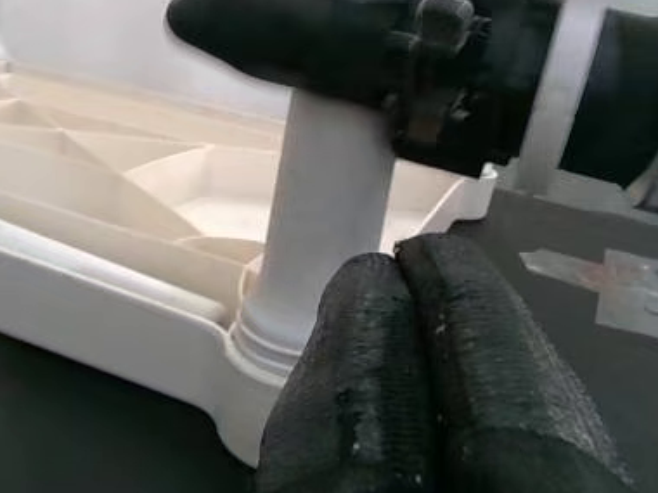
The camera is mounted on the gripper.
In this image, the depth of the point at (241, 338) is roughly 25.0 cm.
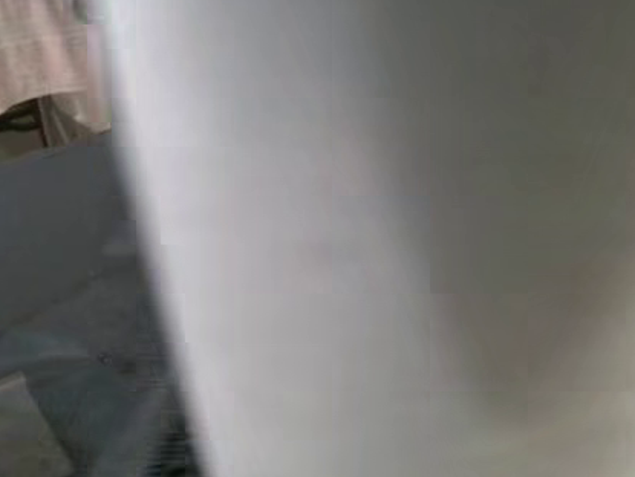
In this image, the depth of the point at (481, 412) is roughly 5.5 cm.
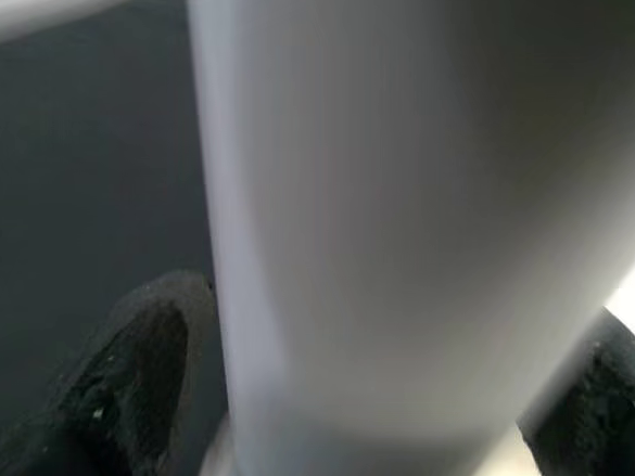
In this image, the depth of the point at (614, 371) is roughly 7.0 cm.
